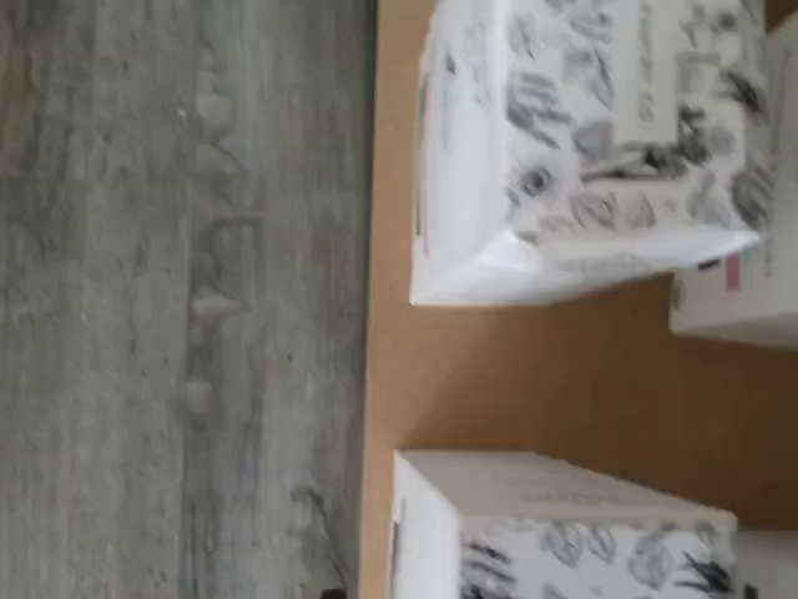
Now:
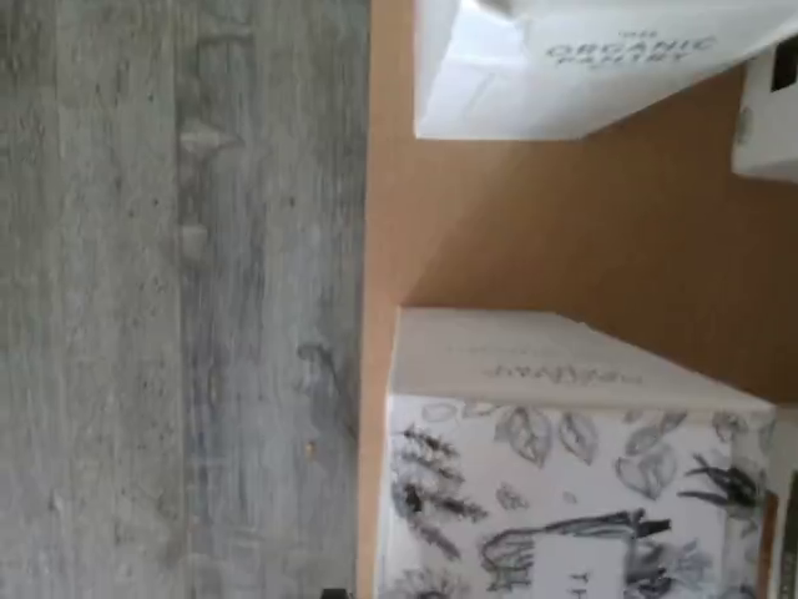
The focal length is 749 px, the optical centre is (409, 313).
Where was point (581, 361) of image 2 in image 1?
[584, 489]
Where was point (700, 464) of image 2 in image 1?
[688, 560]
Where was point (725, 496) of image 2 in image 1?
[707, 584]
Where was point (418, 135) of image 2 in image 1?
[413, 302]
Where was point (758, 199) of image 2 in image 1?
[694, 355]
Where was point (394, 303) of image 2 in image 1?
[391, 448]
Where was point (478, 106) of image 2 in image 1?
[476, 286]
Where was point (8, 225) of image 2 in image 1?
[25, 383]
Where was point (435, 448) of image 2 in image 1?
[494, 556]
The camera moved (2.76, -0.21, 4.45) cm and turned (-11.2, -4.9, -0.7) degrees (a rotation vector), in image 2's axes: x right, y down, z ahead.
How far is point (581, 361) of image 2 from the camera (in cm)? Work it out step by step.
In image 1: (584, 489)
Lens distortion: small
Without the rotation = (584, 489) rotated by (11.2, 4.9, 0.7) degrees = (646, 344)
Shift in x = 646 - 581 = 65 px
Pixels from centre = 646 - 409 = 237 px
Depth = (focal length * move right - pixels from centre * move ahead) / shift = (749 * 2.76 - 237 * 4.45) / 65 = (2067.24 - 1054.65) / 65 = 1012.59 / 65 = 15.6 cm
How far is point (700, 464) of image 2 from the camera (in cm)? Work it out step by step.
In image 1: (688, 560)
Lens distortion: small
Without the rotation = (688, 560) rotated by (11.2, 4.9, 0.7) degrees = (747, 415)
Shift in y = 415 - 464 = -49 px
Pixels from centre = 415 - 313 = 102 px
Depth = (focal length * move down - pixels from centre * move ahead) / shift = (749 * (-0.21) - 102 * 4.45) / (-49) = (-157.29 - 453.9) / (-49) = -611.19 / (-49) = 12.5 cm
